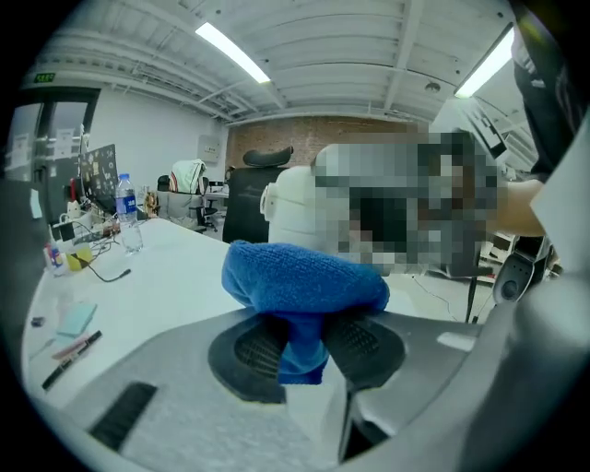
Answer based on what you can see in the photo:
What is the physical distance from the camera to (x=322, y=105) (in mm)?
2120

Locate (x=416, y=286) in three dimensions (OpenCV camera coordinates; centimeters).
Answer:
(156.2, 71.3, 147.8)

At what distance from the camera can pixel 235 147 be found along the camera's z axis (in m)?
2.990

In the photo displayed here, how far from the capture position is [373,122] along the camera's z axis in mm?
1995

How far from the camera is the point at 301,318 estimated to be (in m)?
0.075

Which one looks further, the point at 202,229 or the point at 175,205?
the point at 175,205

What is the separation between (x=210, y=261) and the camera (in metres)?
0.331

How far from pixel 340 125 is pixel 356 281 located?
306.4 cm

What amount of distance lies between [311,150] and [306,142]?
0.205 m

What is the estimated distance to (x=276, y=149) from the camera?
2.709 metres

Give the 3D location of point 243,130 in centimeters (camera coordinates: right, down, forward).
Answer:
(-135.0, -251.0, 283.0)

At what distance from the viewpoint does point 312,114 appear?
2237mm

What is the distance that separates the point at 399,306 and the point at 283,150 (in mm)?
901

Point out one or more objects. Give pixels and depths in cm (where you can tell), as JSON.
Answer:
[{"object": "cloth", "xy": [300, 295], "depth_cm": 6.8}, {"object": "white container", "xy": [296, 207]}]

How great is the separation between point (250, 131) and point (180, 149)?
161.8cm

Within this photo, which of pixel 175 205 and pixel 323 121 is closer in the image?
pixel 175 205

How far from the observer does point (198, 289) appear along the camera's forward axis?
233 millimetres

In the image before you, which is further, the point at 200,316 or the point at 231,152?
the point at 231,152
